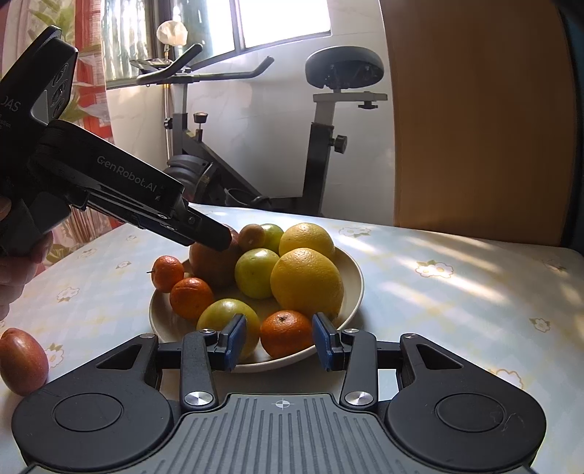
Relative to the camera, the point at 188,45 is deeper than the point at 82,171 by 1038 millimeters.
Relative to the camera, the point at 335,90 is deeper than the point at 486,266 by 375 millimeters.
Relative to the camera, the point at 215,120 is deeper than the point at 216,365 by 1073 millimeters.
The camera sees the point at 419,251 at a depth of 303 millimeters.
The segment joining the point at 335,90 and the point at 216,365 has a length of 742 millimeters.
